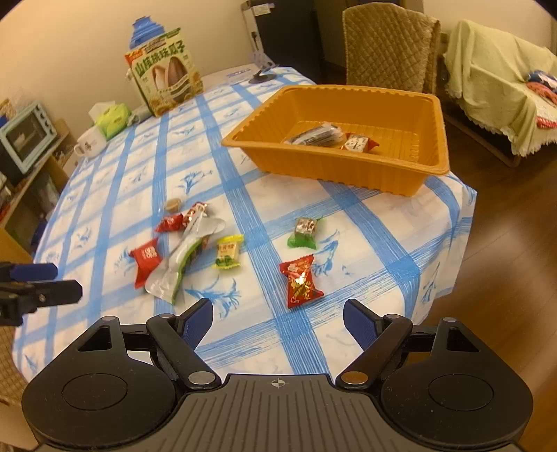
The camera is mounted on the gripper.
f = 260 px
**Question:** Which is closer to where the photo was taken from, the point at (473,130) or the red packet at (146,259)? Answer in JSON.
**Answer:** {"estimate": "red packet at (146,259)"}

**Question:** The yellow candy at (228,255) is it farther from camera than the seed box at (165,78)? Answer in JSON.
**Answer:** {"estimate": false}

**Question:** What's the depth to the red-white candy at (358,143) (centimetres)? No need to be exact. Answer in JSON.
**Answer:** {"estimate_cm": 32}

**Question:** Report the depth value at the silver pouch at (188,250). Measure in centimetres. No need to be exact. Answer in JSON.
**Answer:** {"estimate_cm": 27}

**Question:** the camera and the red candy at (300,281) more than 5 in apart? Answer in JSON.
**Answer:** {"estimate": true}

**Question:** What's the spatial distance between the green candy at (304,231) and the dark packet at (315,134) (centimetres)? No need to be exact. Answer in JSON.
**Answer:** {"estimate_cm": 18}

